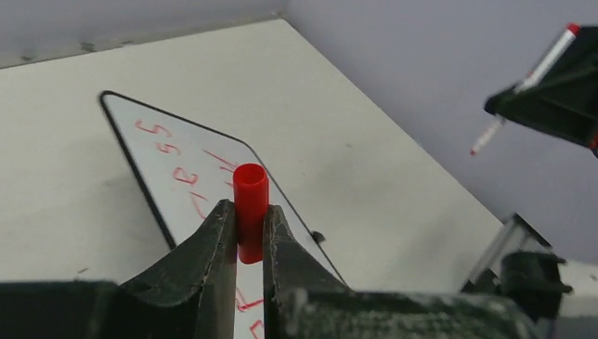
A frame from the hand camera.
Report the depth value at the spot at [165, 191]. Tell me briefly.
The spot at [165, 191] sits 0.367 m from the camera.
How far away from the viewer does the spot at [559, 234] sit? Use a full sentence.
In camera coordinates, the spot at [559, 234] has a depth of 0.845 m.
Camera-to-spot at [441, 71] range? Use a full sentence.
The spot at [441, 71] lies at roughly 0.870 m from the camera.
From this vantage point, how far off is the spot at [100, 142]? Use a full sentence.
The camera is separated from the spot at [100, 142] by 0.565 m.
